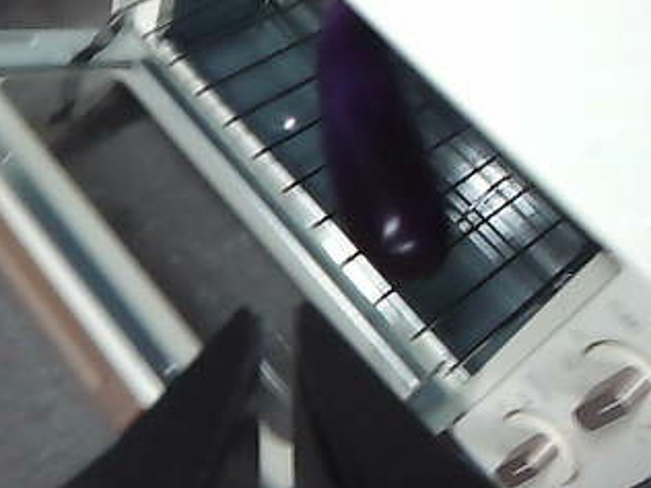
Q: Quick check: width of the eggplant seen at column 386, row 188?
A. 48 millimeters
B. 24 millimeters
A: A
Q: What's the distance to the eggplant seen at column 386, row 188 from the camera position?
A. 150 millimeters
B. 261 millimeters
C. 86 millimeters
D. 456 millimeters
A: D
